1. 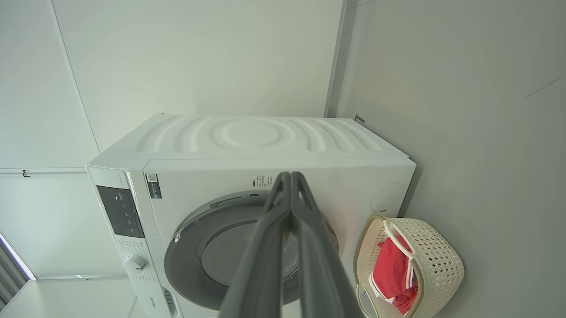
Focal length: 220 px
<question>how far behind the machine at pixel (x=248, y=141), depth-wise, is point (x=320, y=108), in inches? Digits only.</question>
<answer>16.4</answer>
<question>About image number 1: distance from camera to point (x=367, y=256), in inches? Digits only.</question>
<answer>25.6</answer>
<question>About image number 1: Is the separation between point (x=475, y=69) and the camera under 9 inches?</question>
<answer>nope</answer>
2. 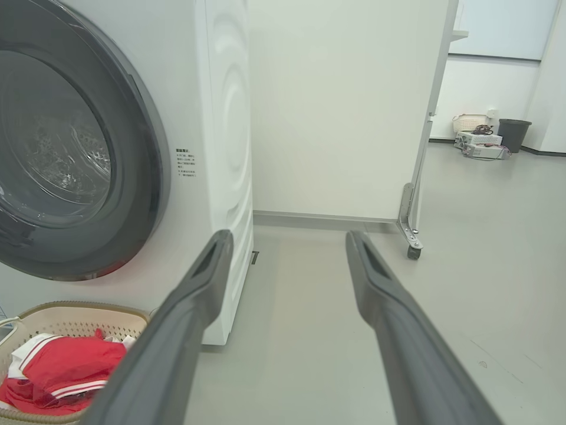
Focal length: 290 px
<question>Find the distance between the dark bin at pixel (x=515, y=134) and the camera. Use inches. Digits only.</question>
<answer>117.7</answer>
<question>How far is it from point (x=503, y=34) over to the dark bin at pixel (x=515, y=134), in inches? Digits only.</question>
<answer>42.1</answer>
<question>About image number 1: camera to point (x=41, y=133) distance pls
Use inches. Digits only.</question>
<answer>35.9</answer>
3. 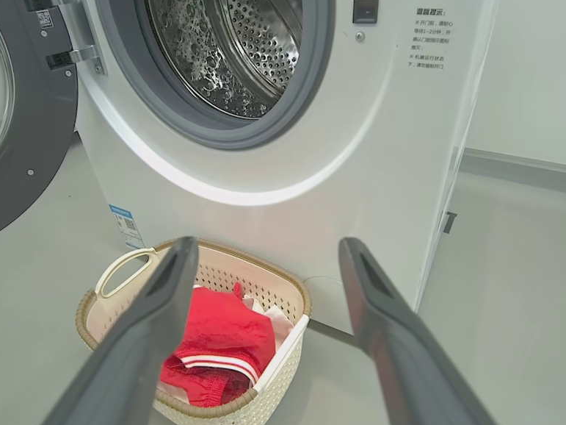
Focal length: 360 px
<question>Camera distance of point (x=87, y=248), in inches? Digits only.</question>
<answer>32.8</answer>
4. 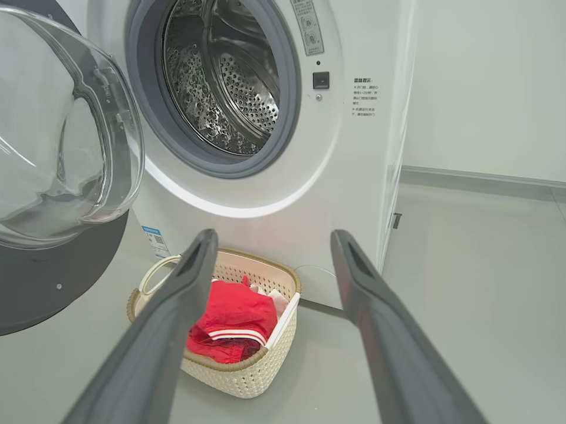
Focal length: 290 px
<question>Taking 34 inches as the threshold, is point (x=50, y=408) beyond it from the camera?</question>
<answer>nope</answer>
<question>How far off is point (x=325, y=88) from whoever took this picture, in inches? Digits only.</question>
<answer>16.3</answer>
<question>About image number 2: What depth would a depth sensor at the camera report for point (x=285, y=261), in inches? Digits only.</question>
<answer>40.4</answer>
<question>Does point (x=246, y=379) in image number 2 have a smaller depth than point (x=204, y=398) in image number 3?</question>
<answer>nope</answer>
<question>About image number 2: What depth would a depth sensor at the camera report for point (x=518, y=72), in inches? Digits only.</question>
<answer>123.7</answer>
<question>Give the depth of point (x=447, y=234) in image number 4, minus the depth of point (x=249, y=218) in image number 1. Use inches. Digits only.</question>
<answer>11.5</answer>
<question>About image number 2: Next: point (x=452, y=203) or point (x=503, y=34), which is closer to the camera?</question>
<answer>point (x=452, y=203)</answer>
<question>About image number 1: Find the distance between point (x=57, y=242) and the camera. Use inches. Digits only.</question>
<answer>45.4</answer>
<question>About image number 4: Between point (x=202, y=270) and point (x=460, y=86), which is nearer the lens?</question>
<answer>point (x=202, y=270)</answer>
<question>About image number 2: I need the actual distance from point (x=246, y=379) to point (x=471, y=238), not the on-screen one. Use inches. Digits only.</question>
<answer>42.1</answer>
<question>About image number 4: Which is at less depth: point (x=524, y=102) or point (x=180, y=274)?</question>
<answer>point (x=180, y=274)</answer>
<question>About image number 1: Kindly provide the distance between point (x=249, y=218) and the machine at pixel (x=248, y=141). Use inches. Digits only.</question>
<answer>9.8</answer>
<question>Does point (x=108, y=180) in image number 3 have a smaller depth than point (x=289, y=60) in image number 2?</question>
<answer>yep</answer>
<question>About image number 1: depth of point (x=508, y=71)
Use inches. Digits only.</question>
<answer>15.0</answer>
